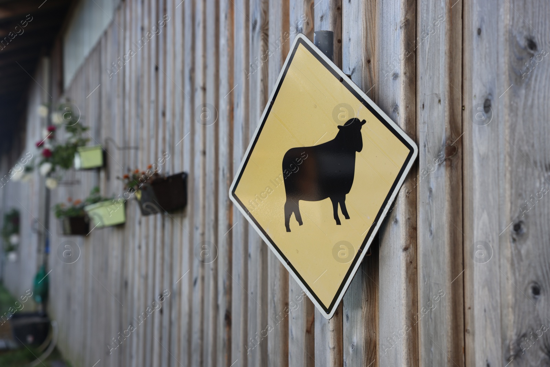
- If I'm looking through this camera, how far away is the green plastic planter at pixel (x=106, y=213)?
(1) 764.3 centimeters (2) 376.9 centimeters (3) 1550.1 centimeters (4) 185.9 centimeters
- 2
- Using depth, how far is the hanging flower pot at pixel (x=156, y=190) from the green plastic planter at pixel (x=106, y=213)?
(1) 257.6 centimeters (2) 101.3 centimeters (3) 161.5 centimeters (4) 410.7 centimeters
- 2
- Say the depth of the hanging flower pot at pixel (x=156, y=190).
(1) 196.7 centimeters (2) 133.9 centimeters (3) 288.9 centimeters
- 3
